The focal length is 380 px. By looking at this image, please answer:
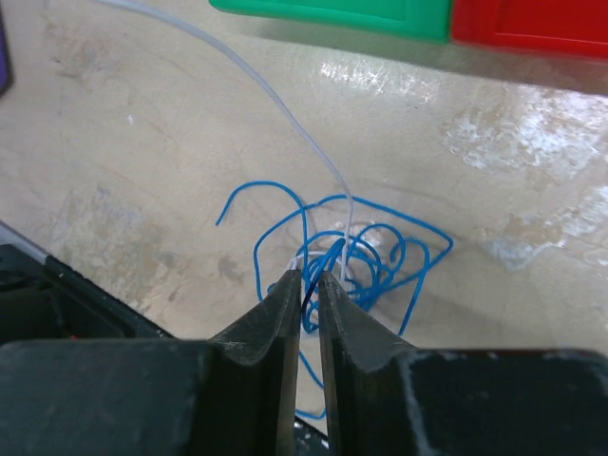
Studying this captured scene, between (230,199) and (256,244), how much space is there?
1.30 inches

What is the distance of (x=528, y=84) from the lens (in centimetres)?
15.3

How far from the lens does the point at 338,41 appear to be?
0.189m

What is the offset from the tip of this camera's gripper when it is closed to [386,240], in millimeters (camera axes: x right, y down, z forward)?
(39, -14, 41)

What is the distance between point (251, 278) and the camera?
9.25 inches

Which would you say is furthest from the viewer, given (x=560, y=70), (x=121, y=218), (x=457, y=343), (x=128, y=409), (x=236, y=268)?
(x=121, y=218)

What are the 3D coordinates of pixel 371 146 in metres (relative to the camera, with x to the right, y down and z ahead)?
(0.030, -0.044, 0.188)

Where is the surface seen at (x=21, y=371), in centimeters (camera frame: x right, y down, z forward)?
(-2.5, 1.2, 3.2)

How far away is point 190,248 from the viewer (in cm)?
25.6

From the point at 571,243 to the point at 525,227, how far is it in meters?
0.018

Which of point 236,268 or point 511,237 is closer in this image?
point 511,237

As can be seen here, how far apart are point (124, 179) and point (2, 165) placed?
0.187 m

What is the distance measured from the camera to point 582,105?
5.74 inches

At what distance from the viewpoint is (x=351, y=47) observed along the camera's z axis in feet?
0.612

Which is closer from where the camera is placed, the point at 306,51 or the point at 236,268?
the point at 306,51

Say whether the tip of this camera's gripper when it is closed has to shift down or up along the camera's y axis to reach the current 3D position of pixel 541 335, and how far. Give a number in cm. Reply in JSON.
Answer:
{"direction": "down", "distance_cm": 2.7}

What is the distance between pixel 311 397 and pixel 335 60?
19.2cm

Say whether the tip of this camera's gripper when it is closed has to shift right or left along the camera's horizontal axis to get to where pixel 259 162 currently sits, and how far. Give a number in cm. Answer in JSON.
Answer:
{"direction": "left", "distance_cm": 2.9}

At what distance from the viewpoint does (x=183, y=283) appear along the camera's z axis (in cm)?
26.4

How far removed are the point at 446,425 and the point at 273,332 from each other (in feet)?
0.194

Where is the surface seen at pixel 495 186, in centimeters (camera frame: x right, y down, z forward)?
(8.1, -2.1, 16.4)

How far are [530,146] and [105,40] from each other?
0.289 m

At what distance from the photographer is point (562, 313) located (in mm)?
158

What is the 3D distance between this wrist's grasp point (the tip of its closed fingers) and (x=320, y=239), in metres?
0.061

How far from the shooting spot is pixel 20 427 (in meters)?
0.029

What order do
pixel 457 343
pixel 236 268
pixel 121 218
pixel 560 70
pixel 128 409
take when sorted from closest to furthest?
pixel 128 409
pixel 560 70
pixel 457 343
pixel 236 268
pixel 121 218

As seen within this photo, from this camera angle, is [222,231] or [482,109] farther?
[222,231]
